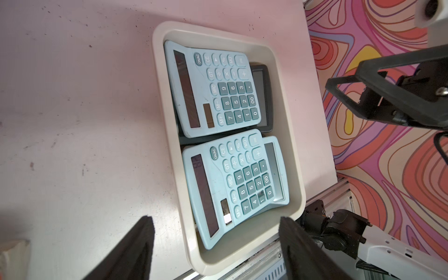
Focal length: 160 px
**Say whether the blue calculator at <213, 92> is left of the gripper. Write 1 for yes and 0 for no.**
1

**Determine the axial distance between the fingertips and the storage box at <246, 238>.**
73 mm.

**The storage box right of the gripper? Write 1 for yes and 0 for no.**
1

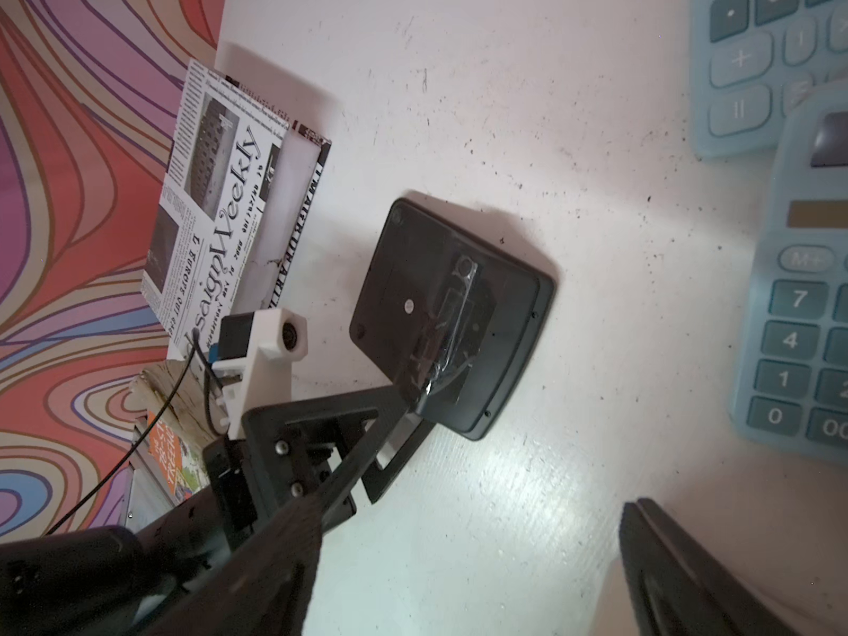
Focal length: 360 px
**Say whether the newspaper at <227, 138> is left of the gripper. Write 1 for yes and 0 for no.**
1

**Determine the axial distance between the fingertips and the newspaper at <227, 138>.**
288 mm.

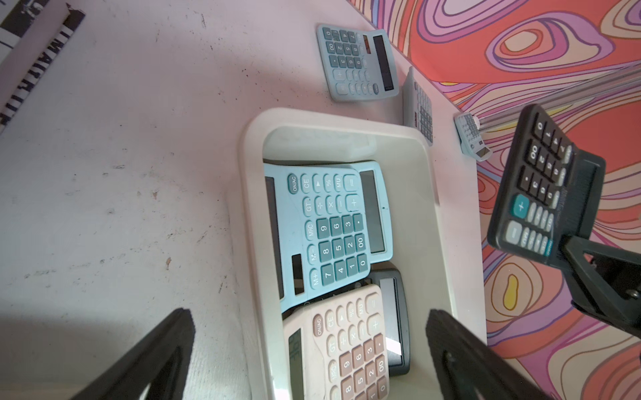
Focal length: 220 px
**Say whether the black calculator at <546, 206> is left of the gripper. Write 1 for yes and 0 for no.**
0

**Determine the axial distance between the fingertips and the black calculator at <546, 206>.**
127 mm.

